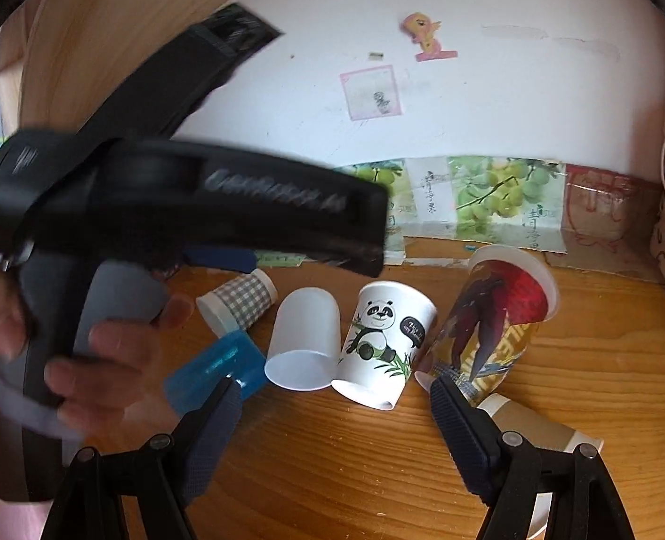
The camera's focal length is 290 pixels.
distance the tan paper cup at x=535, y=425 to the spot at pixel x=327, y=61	0.430 meters.
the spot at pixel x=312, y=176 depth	0.069 meters.
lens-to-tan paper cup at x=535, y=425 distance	0.114 meters.
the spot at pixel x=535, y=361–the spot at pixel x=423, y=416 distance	0.111 meters.
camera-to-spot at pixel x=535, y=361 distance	0.196 meters.
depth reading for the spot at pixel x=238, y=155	0.065 meters.
